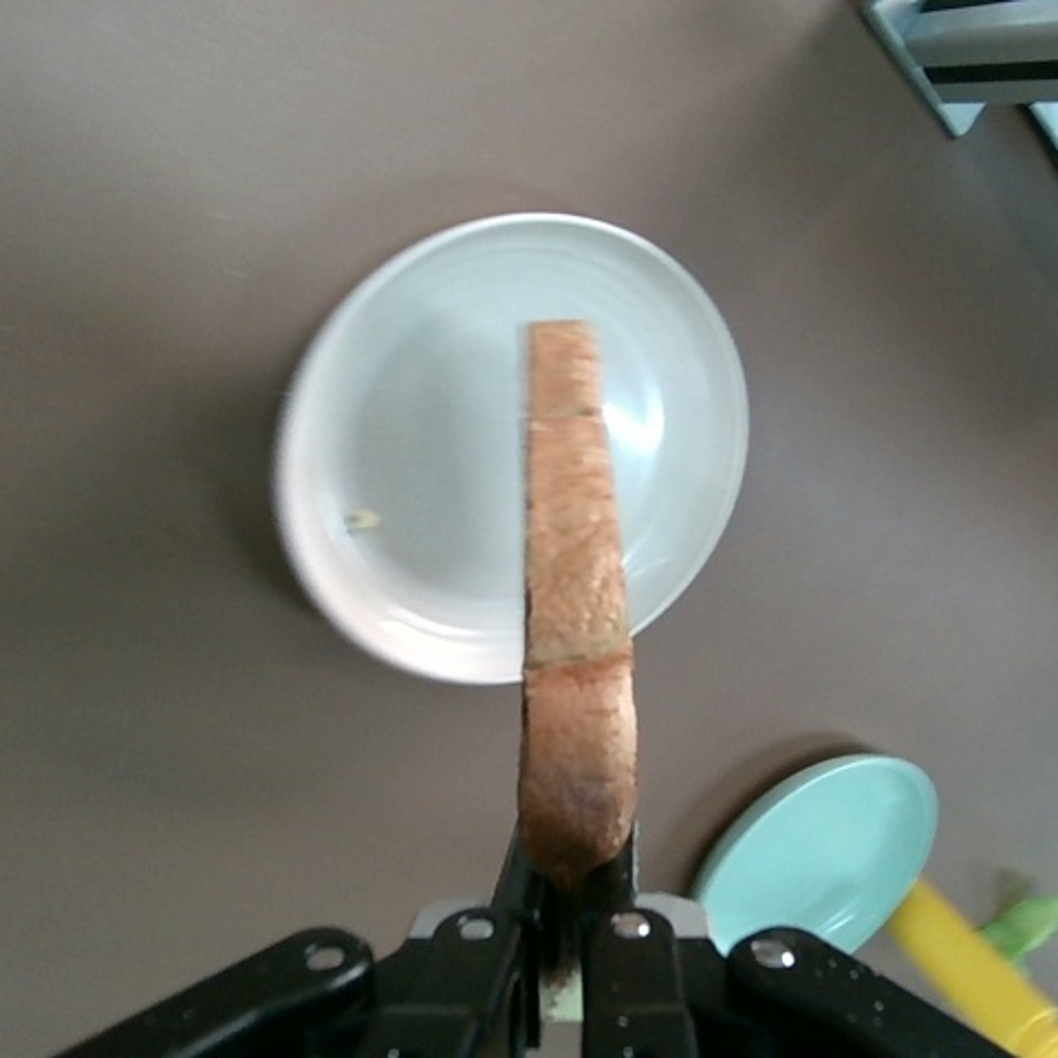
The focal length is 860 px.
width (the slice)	1.4 cm
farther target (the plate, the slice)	The plate
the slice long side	9.5 cm
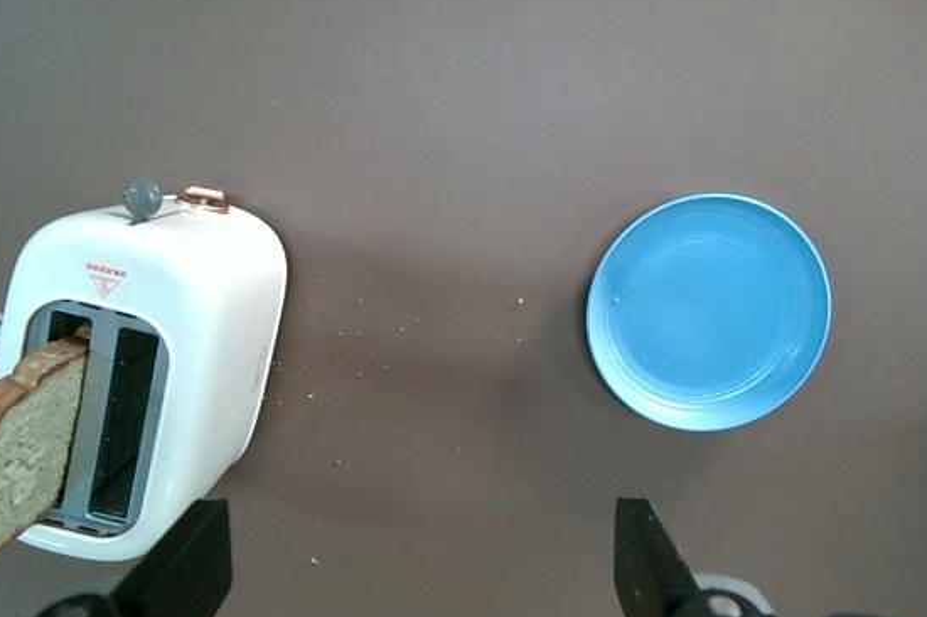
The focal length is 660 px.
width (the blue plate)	20.1 cm
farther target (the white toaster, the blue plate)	The blue plate
